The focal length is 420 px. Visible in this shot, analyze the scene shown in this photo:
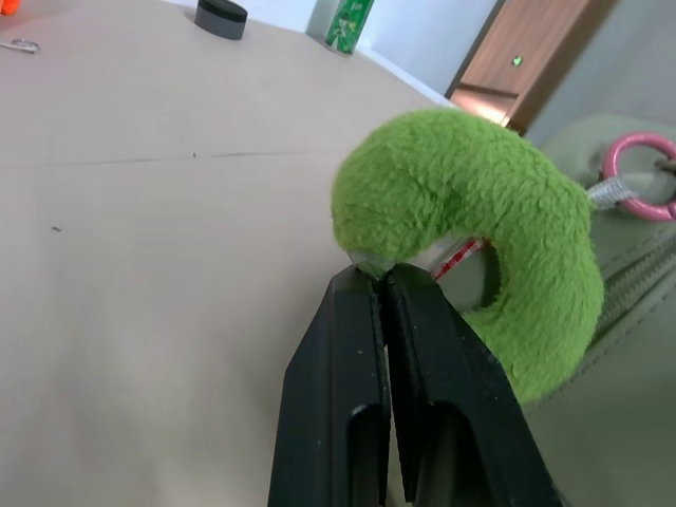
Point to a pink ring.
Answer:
[634,175]

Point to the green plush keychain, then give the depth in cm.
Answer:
[465, 212], 8.5 cm

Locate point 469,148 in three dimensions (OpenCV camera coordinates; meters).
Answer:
(0.025, -0.021, 0.082)

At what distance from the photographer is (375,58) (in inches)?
32.56

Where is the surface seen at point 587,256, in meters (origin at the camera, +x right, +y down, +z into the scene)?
(0.052, 0.000, 0.088)

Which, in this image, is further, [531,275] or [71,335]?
[71,335]

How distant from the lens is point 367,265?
0.287 feet

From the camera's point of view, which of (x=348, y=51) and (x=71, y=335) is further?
(x=348, y=51)

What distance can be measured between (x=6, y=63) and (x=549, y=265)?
384 mm

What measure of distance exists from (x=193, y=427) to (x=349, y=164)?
12.3cm

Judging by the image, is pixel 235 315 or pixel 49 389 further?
pixel 235 315

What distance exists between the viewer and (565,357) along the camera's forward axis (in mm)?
91

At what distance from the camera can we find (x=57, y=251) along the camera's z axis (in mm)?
191

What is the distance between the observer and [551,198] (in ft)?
0.27

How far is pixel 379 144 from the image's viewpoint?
0.272 feet

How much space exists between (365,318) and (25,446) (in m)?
0.13

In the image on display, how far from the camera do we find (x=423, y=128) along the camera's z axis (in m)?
0.08

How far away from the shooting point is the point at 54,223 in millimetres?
203

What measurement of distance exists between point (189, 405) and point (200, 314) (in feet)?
0.16
